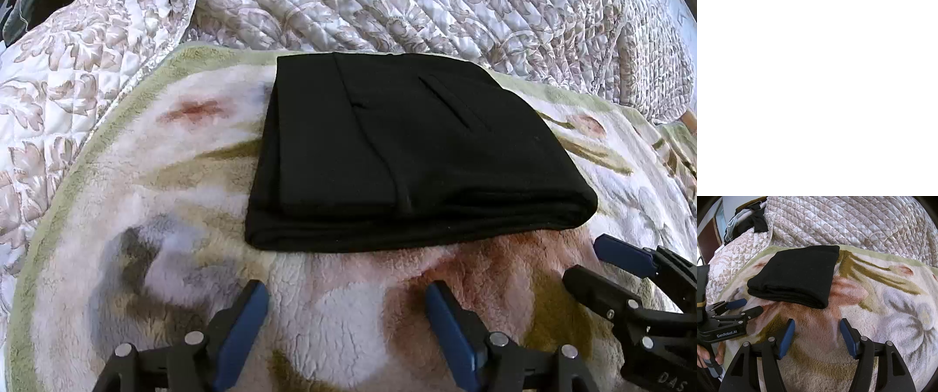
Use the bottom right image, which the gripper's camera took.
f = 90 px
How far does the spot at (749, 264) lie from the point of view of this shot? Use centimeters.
Roughly 30.0 cm.
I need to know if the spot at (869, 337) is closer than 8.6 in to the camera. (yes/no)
yes
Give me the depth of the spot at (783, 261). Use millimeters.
Looks like 215 mm.
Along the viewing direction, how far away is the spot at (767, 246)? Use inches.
Its depth is about 15.3 in.
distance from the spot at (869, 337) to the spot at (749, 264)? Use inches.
Approximately 17.7 in.
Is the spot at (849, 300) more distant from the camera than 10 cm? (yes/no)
yes
